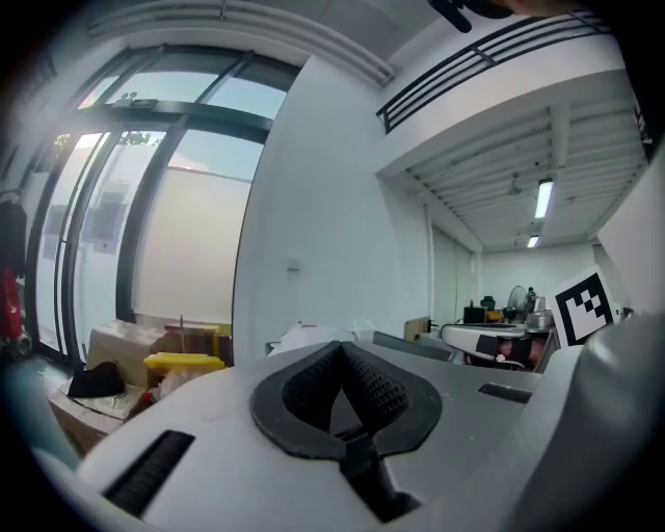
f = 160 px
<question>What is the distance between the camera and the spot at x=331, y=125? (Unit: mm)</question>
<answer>1331</answer>
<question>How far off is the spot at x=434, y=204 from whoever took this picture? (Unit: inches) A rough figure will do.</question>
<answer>89</answer>
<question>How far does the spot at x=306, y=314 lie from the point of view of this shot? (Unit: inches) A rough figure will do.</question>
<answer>43</answer>
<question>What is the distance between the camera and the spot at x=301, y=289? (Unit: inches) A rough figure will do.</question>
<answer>43</answer>
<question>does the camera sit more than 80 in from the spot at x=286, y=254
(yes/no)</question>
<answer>no</answer>
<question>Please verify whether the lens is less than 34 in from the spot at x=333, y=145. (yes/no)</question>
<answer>no</answer>
